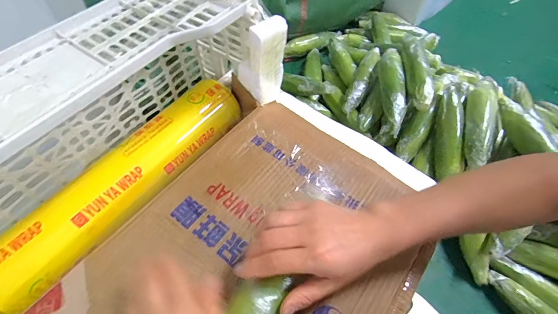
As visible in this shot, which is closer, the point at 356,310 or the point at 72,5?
the point at 356,310

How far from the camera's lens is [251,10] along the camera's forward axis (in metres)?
0.404

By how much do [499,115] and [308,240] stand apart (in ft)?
2.023

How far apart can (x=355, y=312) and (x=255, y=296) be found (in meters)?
0.122

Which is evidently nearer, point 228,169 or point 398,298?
point 398,298

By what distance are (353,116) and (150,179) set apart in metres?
0.502

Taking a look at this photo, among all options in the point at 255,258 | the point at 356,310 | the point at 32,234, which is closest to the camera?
the point at 255,258

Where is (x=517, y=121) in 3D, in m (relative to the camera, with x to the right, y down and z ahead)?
(0.488, -0.072, 0.624)

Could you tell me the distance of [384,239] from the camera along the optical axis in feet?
0.970

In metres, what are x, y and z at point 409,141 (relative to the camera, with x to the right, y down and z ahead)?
(0.293, -0.034, 0.686)

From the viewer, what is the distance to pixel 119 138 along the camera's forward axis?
50.2 cm

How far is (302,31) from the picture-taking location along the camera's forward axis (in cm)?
98.3

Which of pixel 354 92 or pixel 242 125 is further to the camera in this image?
pixel 354 92

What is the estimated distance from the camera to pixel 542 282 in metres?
0.595

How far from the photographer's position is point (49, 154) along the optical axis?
0.414 meters

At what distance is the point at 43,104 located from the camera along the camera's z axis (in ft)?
1.014

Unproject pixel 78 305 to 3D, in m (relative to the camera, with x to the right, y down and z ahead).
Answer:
(-0.209, 0.155, 0.318)

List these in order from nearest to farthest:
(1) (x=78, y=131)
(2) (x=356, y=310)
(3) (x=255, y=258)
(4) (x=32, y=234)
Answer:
(3) (x=255, y=258), (2) (x=356, y=310), (4) (x=32, y=234), (1) (x=78, y=131)

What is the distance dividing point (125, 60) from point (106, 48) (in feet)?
0.121

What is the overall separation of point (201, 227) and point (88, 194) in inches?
6.40

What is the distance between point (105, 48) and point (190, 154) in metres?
0.186

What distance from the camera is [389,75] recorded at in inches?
27.32

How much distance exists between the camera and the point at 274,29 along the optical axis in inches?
16.78
